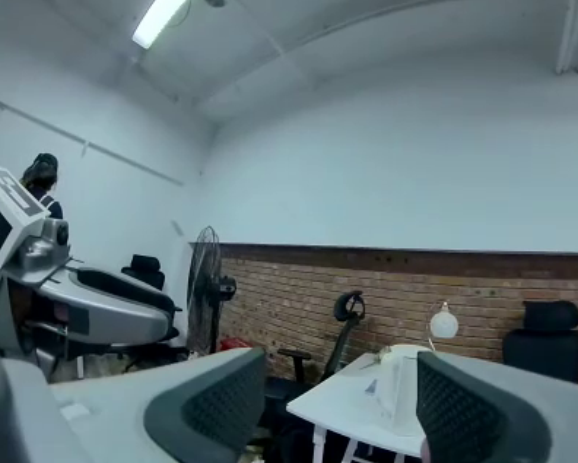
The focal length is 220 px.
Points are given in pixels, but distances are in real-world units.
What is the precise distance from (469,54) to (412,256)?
1722mm

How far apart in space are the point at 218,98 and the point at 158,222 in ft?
5.267

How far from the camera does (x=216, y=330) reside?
4.619ft

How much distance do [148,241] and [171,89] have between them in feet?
6.050

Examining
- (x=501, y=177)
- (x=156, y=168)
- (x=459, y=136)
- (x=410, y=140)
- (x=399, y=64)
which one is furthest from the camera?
(x=156, y=168)

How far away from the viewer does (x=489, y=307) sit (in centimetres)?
84.4

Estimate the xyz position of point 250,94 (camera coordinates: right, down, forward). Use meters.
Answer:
(-0.499, -1.559, 2.378)

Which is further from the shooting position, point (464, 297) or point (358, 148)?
point (358, 148)

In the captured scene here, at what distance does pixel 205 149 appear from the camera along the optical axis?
9.600 ft

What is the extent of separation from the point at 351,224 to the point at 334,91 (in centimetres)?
134.0

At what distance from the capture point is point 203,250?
135.5cm

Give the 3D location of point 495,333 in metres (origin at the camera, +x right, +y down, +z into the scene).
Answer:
(1.088, 0.564, 0.783)

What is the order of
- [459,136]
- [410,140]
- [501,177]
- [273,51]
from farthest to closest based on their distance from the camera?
[273,51] > [410,140] > [459,136] > [501,177]

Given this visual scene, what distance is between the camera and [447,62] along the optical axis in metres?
1.214

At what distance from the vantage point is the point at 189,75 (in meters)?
2.264

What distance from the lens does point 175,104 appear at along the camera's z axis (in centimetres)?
260.4

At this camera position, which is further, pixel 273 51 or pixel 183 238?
pixel 183 238

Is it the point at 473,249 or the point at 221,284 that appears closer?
the point at 473,249

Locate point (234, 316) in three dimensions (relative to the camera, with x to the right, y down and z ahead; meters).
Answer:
(-0.545, 0.798, 2.068)

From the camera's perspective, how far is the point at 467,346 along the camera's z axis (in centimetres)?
86.2

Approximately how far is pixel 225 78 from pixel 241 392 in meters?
2.901

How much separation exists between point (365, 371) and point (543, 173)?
1.491 m

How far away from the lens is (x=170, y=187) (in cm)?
260.2
